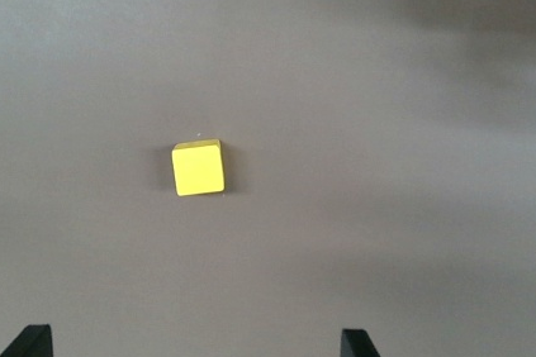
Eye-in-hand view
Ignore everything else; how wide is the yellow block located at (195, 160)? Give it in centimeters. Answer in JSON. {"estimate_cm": 5.2}
